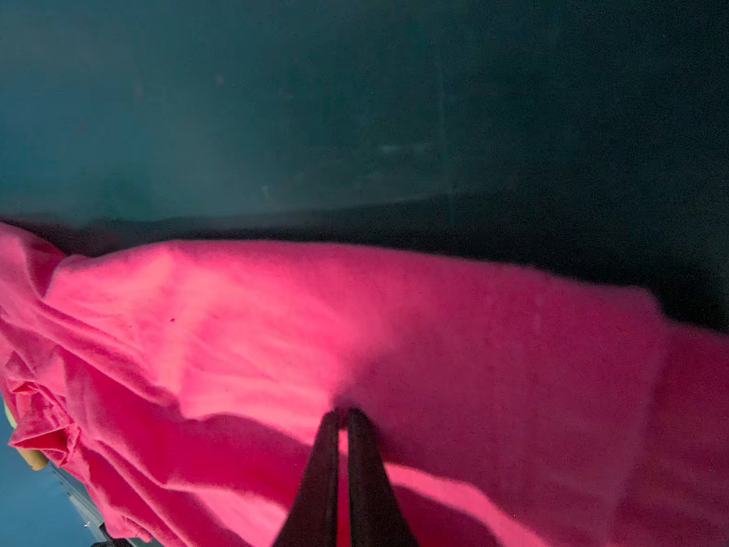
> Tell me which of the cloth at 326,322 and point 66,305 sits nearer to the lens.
the cloth at 326,322
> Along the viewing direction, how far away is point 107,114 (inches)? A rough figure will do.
3 inches
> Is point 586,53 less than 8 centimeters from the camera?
yes
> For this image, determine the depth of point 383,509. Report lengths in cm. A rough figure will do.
6 centimeters
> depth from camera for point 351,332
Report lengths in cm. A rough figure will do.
8 centimeters
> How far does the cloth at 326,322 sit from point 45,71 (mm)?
120 millimeters
